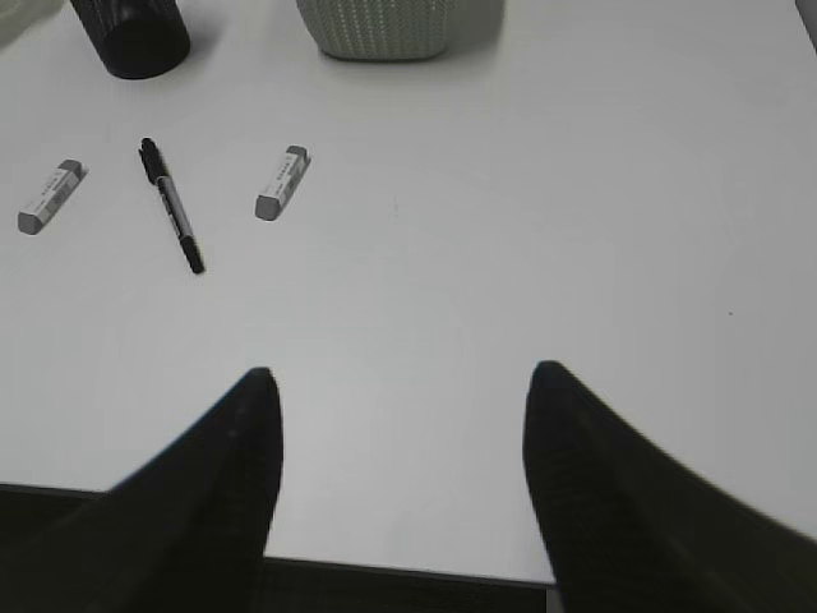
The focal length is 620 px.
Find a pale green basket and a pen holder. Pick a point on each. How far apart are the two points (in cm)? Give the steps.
Pale green basket: at (378, 31), depth: about 49.5 cm
Pen holder: at (141, 37), depth: about 51.6 cm
Difference across the image: about 19.5 cm
Depth difference = 51.6 - 49.5 = 2.1 cm
Straight-line distance = sqrt(difference across the image^2 + depth difference^2) = sqrt(19.5^2 + 2.1^2) = 19.6 cm
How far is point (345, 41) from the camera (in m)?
0.509
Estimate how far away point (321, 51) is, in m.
0.544
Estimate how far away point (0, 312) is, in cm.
41.1
